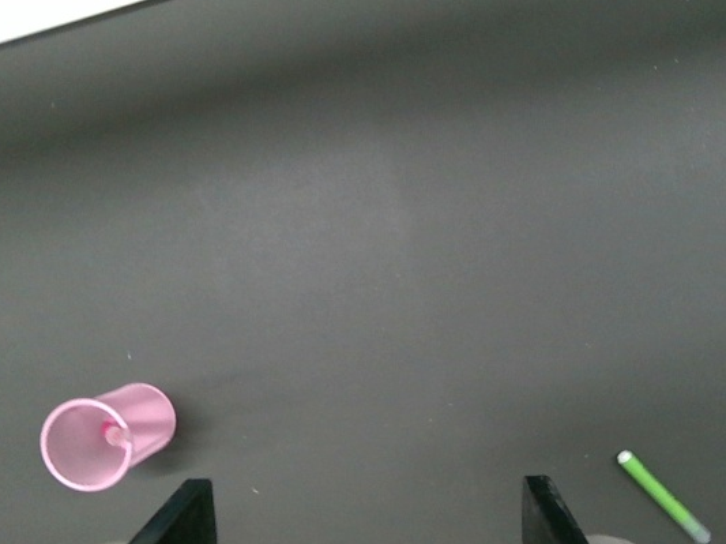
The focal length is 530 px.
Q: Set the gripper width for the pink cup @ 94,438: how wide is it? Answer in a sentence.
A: The breadth of the pink cup @ 94,438 is about 84 millimetres.
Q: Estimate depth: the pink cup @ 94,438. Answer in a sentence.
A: From the viewpoint of this photo, the pink cup @ 94,438 is 555 millimetres away.
